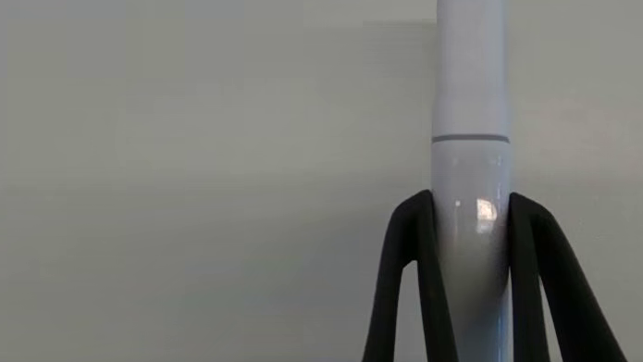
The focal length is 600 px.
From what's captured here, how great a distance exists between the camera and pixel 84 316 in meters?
0.173

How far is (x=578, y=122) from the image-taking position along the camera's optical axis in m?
0.146

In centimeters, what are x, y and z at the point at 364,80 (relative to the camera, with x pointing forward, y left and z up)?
(15.9, -1.2, 2.6)

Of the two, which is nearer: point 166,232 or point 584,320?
point 584,320

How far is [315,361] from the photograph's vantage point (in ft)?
0.517

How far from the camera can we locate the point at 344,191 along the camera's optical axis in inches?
6.24

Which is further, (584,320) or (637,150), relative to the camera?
(637,150)

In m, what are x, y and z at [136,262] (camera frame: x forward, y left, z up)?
(0.170, 0.049, -0.022)

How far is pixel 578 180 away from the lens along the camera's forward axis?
0.475 feet

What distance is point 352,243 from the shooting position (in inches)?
6.19

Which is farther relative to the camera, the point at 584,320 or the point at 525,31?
the point at 525,31

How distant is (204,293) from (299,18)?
77mm

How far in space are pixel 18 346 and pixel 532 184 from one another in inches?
5.77

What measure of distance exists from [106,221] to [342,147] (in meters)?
0.067

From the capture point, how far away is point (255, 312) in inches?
6.38

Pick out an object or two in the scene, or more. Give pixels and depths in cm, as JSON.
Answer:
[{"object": "black marker", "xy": [470, 179], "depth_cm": 11.1}]

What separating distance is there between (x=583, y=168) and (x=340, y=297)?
0.071 metres

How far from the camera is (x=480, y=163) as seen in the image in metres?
0.111
